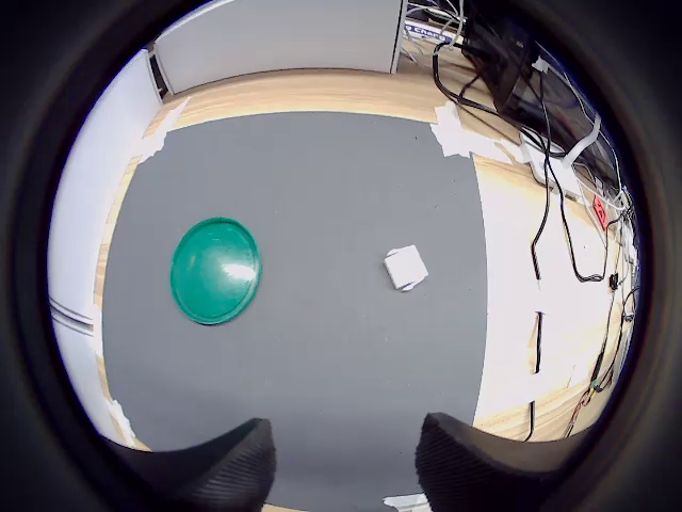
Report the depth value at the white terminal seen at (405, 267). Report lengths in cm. ~21.2cm
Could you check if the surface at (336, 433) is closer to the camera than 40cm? yes
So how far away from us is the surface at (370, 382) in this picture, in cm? ~20.0cm
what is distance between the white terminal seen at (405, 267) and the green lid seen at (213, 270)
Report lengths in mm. ~146mm
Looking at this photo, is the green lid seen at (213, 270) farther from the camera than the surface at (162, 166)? no
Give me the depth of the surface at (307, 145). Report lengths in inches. ~10.0in
